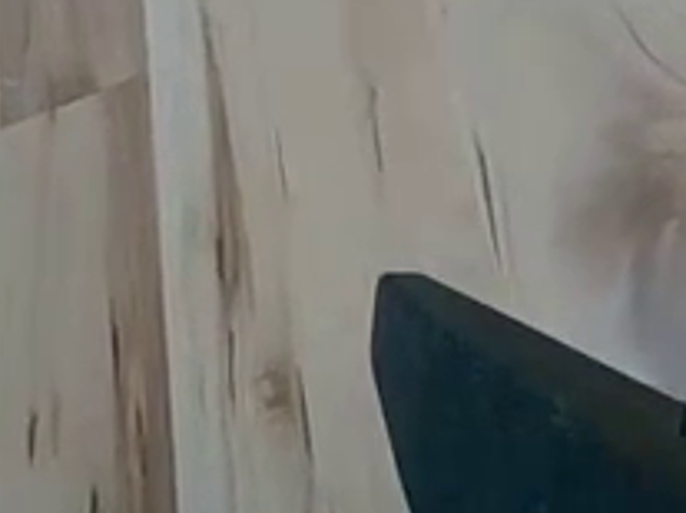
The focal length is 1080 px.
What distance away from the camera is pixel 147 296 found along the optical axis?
153mm

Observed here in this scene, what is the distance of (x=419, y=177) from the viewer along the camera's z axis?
14.8 cm

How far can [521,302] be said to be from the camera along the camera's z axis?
0.14m

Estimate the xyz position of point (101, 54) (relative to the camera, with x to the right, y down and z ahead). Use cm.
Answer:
(-4.1, -3.4, 17.7)

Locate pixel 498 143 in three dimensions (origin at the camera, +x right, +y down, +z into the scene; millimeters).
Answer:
(19, -15, 146)

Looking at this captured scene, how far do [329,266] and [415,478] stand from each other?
47 mm

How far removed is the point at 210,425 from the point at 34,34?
84 millimetres

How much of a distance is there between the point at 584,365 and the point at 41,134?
0.361 feet

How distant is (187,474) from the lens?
0.456ft

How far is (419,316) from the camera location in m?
0.10

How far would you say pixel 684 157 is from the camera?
0.14m

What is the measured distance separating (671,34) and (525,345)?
0.07m

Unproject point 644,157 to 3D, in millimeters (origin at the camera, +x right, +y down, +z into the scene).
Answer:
(35, -12, 139)

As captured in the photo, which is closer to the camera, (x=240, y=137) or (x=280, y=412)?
(x=280, y=412)

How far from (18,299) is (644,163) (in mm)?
88

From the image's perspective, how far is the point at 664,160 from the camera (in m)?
0.14

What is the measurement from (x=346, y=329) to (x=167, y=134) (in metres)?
0.04

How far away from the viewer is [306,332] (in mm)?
143

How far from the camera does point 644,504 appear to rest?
0.240 feet
